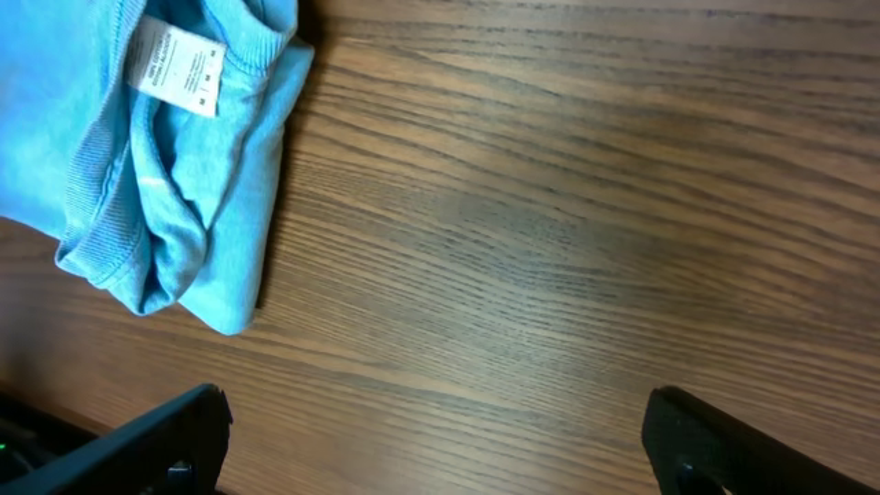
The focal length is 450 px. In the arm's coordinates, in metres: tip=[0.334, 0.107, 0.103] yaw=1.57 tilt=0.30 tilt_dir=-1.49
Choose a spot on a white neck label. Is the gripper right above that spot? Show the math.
White neck label: pixel (180, 66)
Going straight down, the gripper lands at: (515, 218)
Error right in the image ≈ -0.123 m
Error up in the image ≈ 0.060 m
Image right, in the arm's axes = (cos(yaw), sin(yaw)) = (cos(1.57), sin(1.57)) = (0.001, 1.000)
Image up, in the arm's axes = (-sin(yaw), cos(yaw)) = (-1.000, 0.001)
Move = error right × image right + error up × image up = -0.123 × (0.001, 1.000) + 0.060 × (-1.000, 0.001) = (-0.060, -0.123) m
Goal = tip + move = (0.334, 0.107) + (-0.060, -0.123) = (0.274, -0.016) m
Distance to move = √((-0.060)² + (-0.123)²) = 0.137 m
Lined up (within 0.02 m)? 0.137 ≥ 0.02, so no
